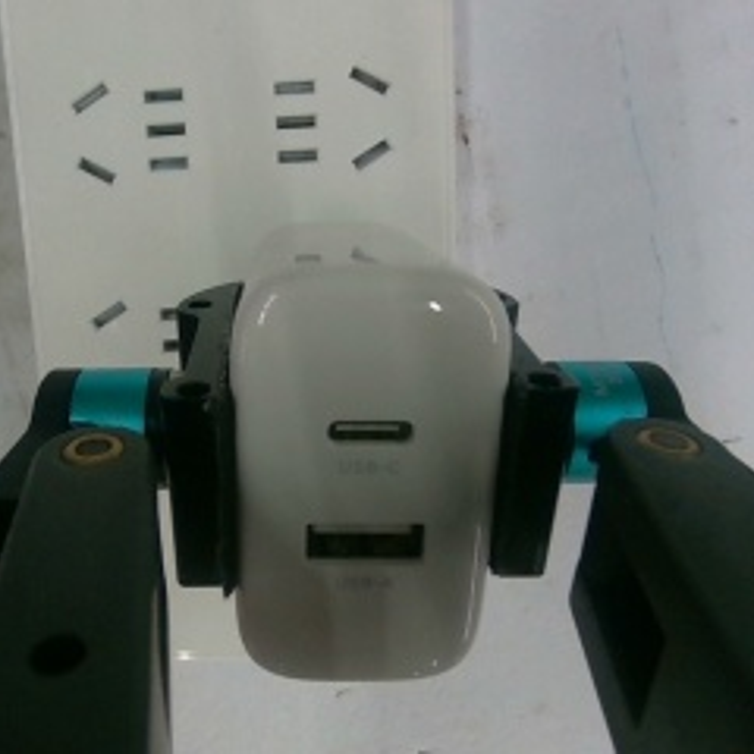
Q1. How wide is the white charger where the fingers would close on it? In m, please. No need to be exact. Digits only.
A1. 0.03

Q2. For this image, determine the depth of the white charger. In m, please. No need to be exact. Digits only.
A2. 0.08

